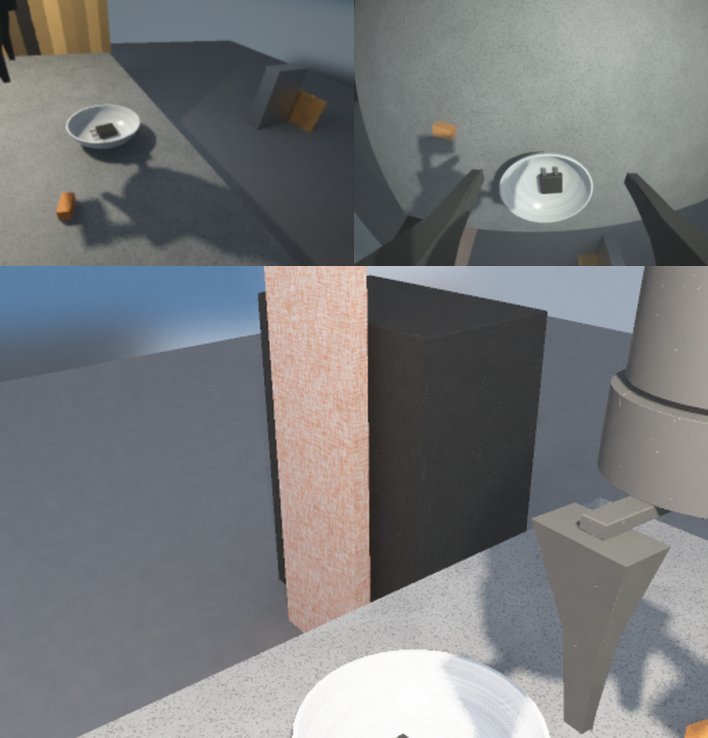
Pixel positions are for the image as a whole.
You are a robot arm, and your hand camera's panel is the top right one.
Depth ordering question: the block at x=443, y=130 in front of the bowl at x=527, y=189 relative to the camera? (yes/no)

Yes.

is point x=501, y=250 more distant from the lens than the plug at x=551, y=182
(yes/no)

Yes.

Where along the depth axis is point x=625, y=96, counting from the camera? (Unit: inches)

10.3 inches.

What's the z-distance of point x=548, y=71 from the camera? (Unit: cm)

25.4 centimeters.

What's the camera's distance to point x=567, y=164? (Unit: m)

0.306 meters.

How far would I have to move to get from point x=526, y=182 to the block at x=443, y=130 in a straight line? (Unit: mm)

186 millimeters.

